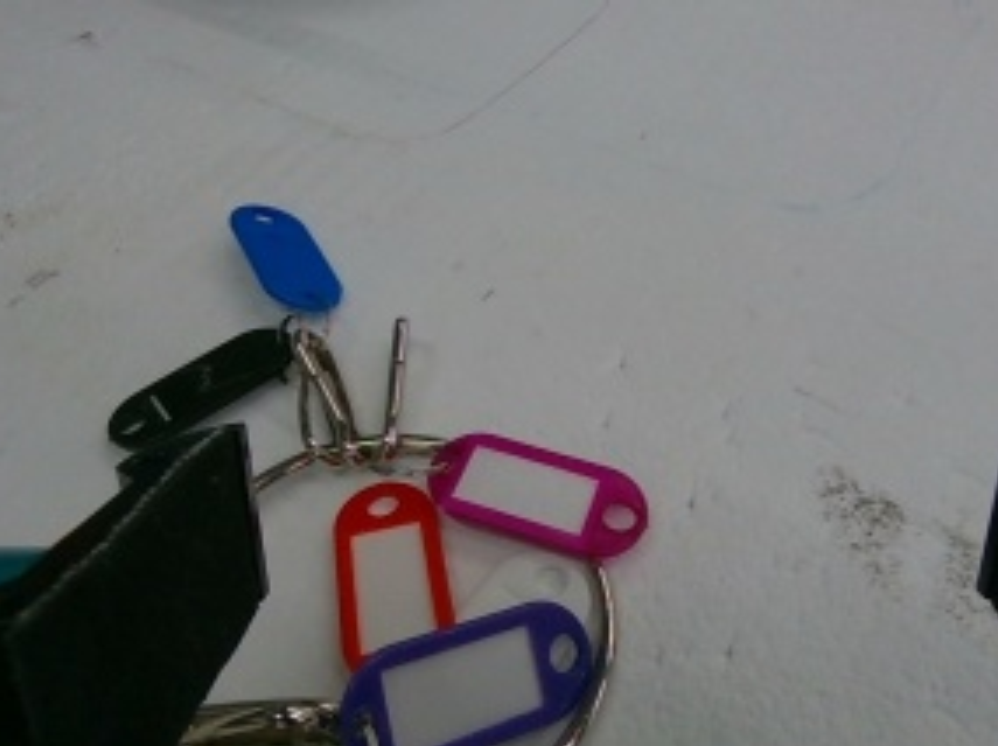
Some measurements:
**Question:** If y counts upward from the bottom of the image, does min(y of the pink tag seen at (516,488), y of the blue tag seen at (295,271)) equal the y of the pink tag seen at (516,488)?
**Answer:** yes

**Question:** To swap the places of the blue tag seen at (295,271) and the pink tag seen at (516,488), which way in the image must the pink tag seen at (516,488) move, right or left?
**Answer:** left

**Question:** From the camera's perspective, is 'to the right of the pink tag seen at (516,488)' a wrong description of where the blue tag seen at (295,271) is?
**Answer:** yes

